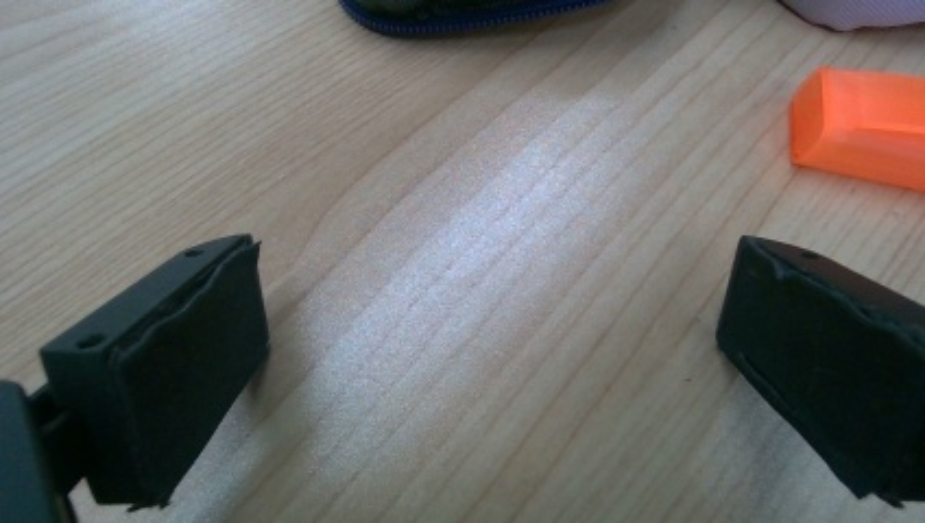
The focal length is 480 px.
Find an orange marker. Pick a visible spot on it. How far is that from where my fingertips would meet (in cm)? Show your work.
Where the fingertips would meet: at (504, 270), depth ≈ 11.2 cm
Orange marker: at (867, 125), depth ≈ 10.2 cm
Ahead = object depth - fingertip depth = 10.2 - 11.2 = -1.0 cm
Right of the fingertips ≈ 7.8 cm
Down from the fingertips ≈ -3.2 cm
Straight-line distance = √(ahead² + right² + down²) = √((-1.0)² + 7.8² + (-3.2)²) = 8.5 cm
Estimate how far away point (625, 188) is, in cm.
11.1
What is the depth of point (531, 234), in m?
0.107
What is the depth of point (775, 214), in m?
0.109
